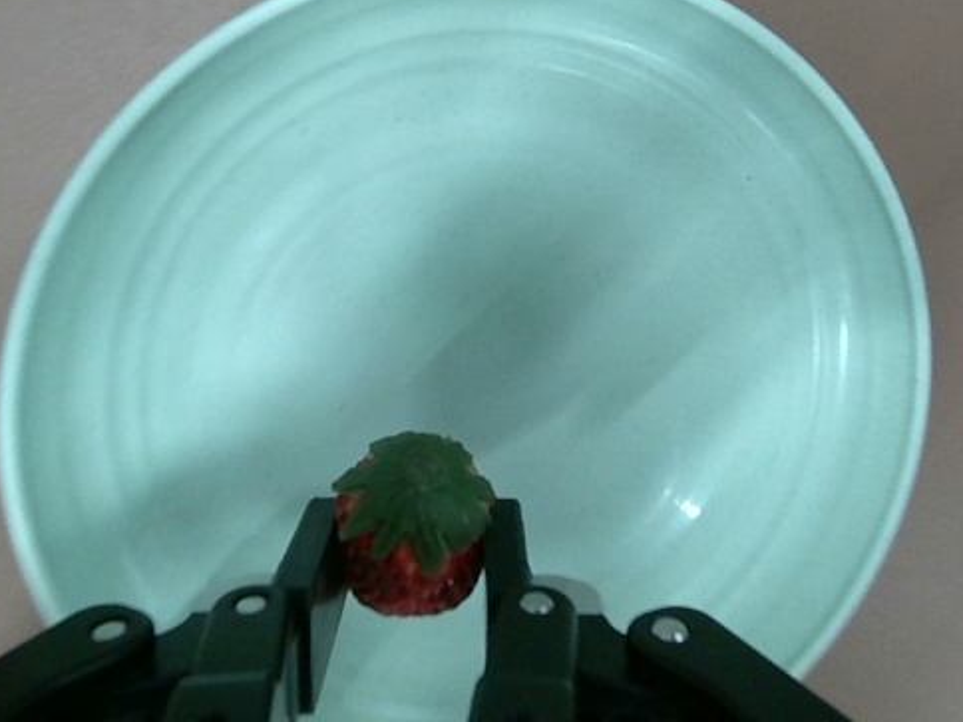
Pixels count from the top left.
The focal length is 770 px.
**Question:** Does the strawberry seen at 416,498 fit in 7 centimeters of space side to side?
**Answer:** yep

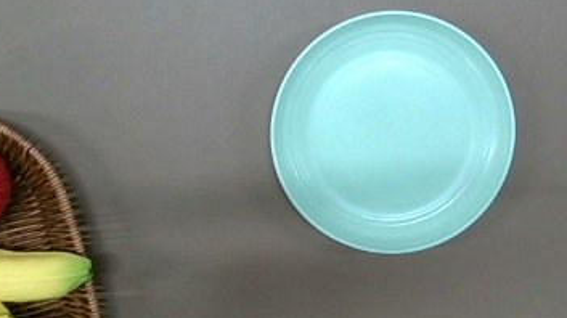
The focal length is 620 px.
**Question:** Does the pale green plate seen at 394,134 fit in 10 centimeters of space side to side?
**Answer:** nope

